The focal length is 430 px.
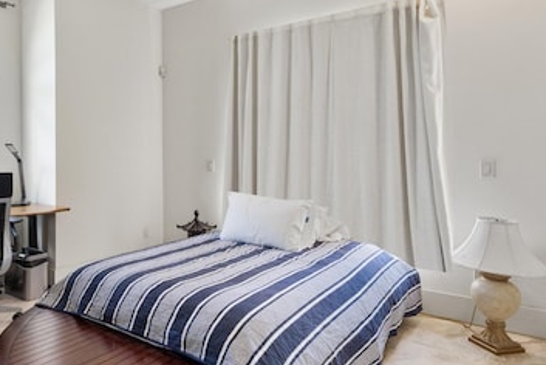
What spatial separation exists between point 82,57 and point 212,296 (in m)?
2.84

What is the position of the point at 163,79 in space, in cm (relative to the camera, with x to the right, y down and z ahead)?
(-125, -116, 460)

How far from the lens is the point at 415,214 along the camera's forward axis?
133 inches

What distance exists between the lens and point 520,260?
283cm

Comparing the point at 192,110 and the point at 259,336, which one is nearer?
the point at 259,336

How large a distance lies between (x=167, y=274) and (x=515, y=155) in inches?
93.8

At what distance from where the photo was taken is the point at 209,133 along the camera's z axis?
4363 millimetres

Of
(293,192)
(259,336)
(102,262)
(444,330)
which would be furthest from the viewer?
(293,192)

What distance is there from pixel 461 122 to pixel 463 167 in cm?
31

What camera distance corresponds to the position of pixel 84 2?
3.69 m

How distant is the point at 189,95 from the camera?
4.45 m

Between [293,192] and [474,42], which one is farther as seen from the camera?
[293,192]

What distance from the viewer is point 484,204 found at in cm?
326

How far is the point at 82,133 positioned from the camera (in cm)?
373

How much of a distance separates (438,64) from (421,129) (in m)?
0.47

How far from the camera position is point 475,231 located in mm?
2954

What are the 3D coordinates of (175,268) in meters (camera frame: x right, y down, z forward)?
(-0.56, 0.48, 2.36)

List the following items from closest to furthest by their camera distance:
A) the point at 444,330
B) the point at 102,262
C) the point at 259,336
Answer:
the point at 259,336 → the point at 102,262 → the point at 444,330

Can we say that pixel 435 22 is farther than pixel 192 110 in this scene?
No

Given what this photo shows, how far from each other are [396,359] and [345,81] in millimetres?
2023

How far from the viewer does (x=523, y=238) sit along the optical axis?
3.10 metres

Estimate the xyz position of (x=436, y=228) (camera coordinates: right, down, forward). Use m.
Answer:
(1.10, 0.30, 3.32)

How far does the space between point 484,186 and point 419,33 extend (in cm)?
116
